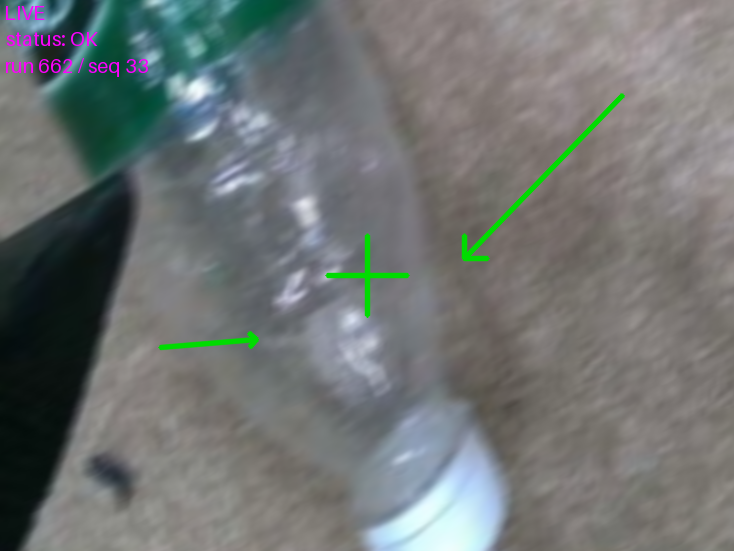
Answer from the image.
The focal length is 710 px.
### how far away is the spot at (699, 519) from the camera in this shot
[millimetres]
189

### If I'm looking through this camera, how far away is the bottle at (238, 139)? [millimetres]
139

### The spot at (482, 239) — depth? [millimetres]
177

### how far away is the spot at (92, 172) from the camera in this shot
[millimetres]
146

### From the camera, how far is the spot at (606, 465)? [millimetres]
185

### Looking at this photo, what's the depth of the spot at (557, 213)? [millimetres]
179

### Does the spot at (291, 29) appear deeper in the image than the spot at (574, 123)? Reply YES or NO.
NO

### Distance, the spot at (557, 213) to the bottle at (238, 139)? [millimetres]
84

